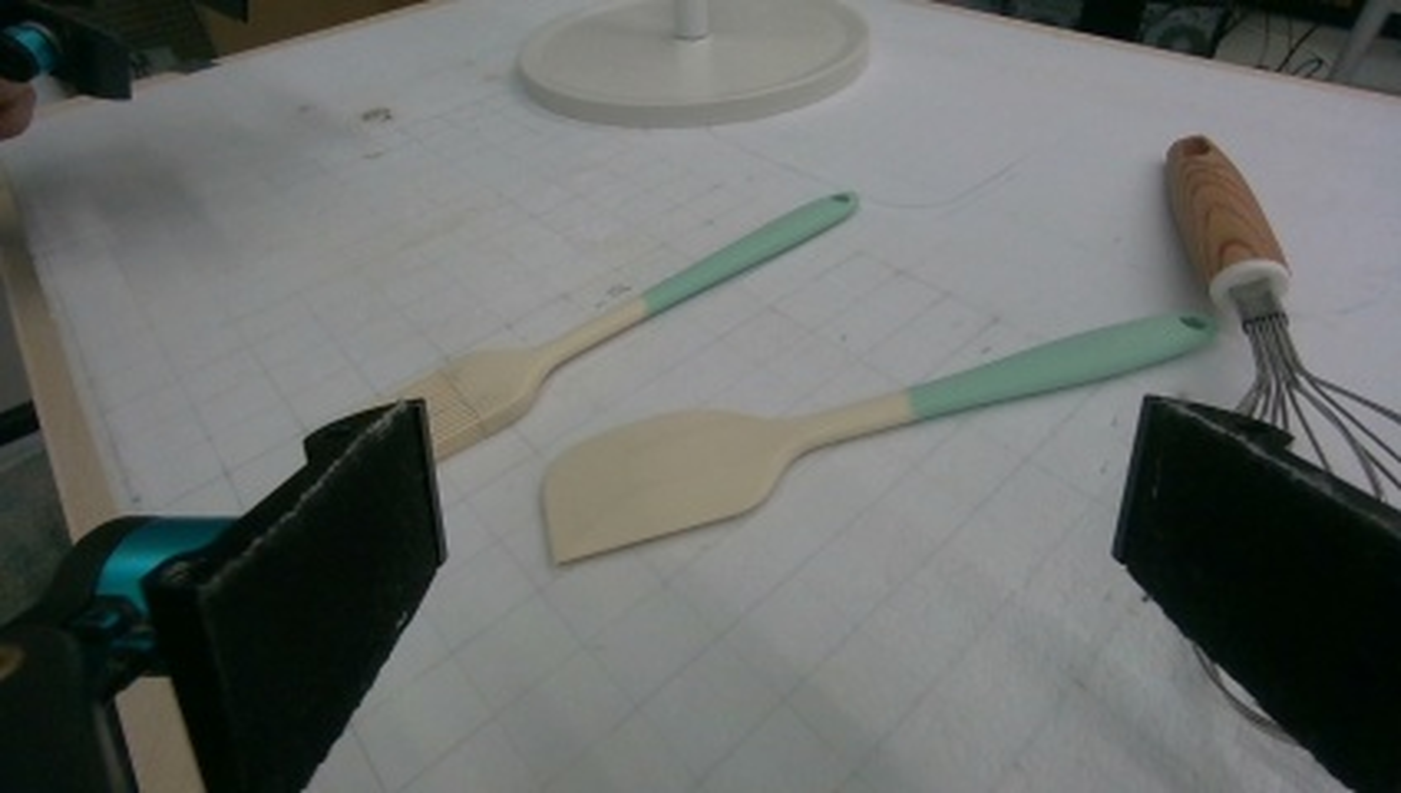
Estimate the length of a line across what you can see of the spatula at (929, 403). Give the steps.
Physical span ≈ 20.5 cm
Edge pixels: (546, 506), (1213, 327)
Span in the image = √((1213 - 546)² + (506 - 327)²) = 691 px
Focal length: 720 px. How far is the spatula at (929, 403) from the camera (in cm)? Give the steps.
Distance from the camera = focal length × physical span / span in the image = 720 × 20.5 / 691 = 21.4 cm
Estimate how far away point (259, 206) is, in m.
0.331
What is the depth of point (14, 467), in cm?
111.5
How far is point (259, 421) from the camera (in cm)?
22.4
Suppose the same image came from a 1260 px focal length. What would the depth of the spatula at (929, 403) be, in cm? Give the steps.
Distance from the camera = focal length × physical span / span in the image = 1260 × 20.5 / 691 = 37.4 cm
